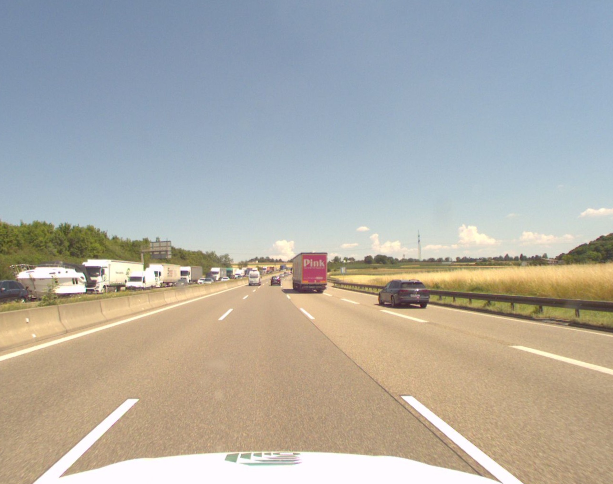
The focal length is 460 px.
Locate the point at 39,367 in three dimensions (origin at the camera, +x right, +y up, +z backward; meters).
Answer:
(-4.72, -2.18, -7.54)

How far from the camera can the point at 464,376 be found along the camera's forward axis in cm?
737

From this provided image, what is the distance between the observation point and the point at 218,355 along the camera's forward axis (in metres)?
8.97

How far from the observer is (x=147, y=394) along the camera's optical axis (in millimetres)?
5847

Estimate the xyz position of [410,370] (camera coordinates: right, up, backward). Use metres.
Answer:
(1.65, -2.09, -7.66)

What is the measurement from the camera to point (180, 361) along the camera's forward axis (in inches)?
324

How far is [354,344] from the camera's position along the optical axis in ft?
35.2

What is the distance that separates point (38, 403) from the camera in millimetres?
5326

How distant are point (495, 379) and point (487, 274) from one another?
22799 millimetres

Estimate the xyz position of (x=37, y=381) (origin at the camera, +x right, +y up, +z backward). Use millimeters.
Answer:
(-4165, -2117, -6586)

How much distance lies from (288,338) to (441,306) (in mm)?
15292

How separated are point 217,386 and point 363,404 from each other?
2.12 metres

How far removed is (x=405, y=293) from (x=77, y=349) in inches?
653

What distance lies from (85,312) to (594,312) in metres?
16.9

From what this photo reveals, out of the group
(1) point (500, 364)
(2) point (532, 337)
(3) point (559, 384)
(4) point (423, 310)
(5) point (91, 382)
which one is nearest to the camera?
(5) point (91, 382)

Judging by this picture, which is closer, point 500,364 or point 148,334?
point 500,364

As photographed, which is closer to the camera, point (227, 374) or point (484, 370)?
point (227, 374)

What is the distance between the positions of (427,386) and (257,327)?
8.63 metres

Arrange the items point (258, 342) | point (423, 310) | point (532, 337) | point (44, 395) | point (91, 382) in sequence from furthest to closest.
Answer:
point (423, 310), point (532, 337), point (258, 342), point (91, 382), point (44, 395)

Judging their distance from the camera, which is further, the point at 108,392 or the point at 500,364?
the point at 500,364

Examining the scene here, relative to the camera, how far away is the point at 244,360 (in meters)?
8.44

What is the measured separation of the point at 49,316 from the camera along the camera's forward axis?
12.1 m

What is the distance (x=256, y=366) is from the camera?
26.0 ft
